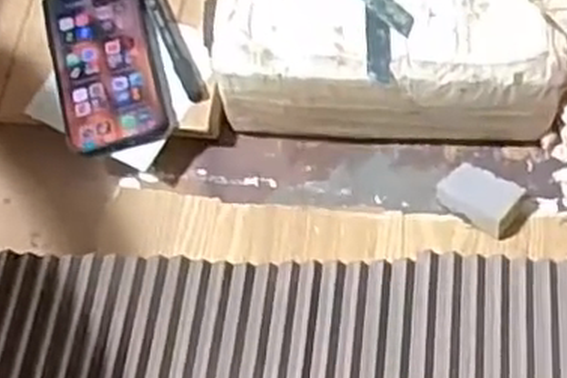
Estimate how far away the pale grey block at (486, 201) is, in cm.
63.8
